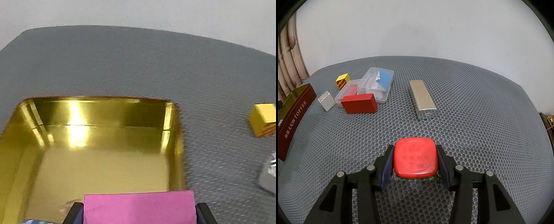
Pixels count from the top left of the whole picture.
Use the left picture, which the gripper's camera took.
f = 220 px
1. Would you say the pink block at pixel [138, 218] or the spot at pixel [238, 124] is farther from the camera?
The spot at pixel [238, 124]
2. Distance of the spot at pixel [198, 219] from camera < 20 cm?
Yes
3. quick q: the spot at pixel [259, 89] farther from cam than the gold toffee tin at pixel [106, 137]?
Yes
4. I'd like to know the distance between the pink block at pixel [138, 218] and the gold toffee tin at pixel [106, 137]. Answer in centimetres.
15.7 cm
5. From the camera, how far is the spot at pixel [61, 204] (centimetres)?
19.8 cm
6. which is deeper the spot at pixel [244, 165] or the spot at pixel [195, 218]
The spot at pixel [244, 165]
7. How far into the scene is the spot at pixel [193, 188], counting from the camera (centimetres)?
21.0 cm
8. how far is the spot at pixel [195, 218] from the spot at pixel [61, 204] in real life
Answer in centimetres.
14.7 cm
